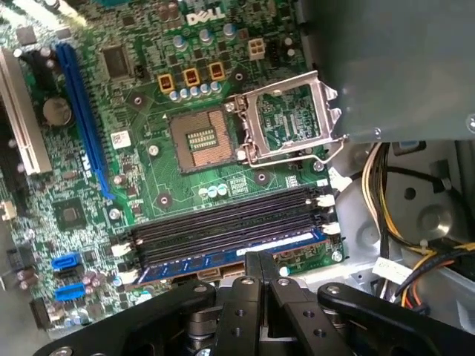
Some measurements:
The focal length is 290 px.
**Question:** After a horizontal flip of this frame, like a selfie preview, where would the white latch clips appear: left or right?
a. left
b. right
**Answer:** a

**Question:** With sorted(objs, key=lambda o: -o.x), would the green motherboard at [149, 170] appear after or before a detection at the image's centre column?
a. after
b. before
**Answer:** a

**Question:** Which half of the picture (right or left) would you mask so that the part of the green motherboard at [149, 170] disappears?
a. right
b. left
**Answer:** b

**Question:** To bring the ram toward the white latch clips, should the gripper drag it rightward in the image?
a. no
b. yes
**Answer:** b

